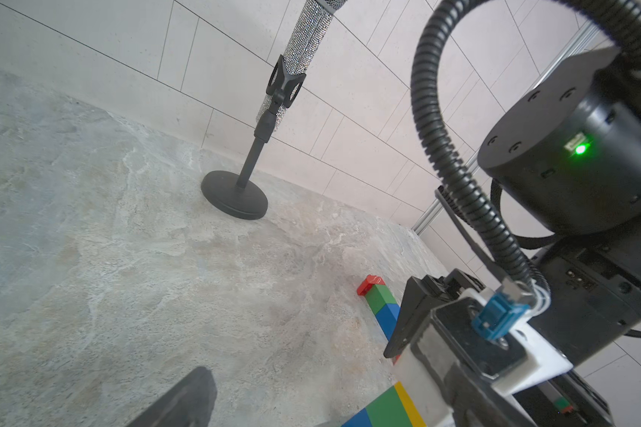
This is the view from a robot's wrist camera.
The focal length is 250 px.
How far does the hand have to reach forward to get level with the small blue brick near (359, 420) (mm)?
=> 71
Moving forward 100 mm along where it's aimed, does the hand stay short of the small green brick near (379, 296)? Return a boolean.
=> true
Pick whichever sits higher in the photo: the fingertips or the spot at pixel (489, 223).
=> the spot at pixel (489, 223)
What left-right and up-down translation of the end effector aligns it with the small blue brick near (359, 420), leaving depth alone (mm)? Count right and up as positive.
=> (+24, -164)
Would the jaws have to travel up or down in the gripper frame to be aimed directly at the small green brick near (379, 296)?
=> down
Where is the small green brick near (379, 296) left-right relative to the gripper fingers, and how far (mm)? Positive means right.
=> +76
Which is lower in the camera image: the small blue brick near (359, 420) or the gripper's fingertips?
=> the small blue brick near (359, 420)
